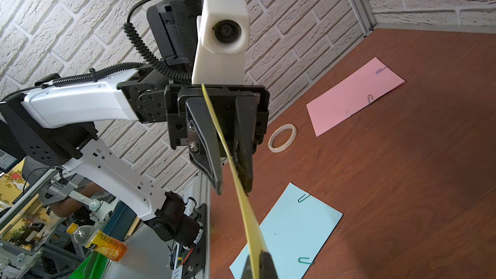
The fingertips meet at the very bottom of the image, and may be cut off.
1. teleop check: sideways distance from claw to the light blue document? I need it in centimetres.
7.1 right
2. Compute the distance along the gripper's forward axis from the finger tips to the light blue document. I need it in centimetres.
23.6
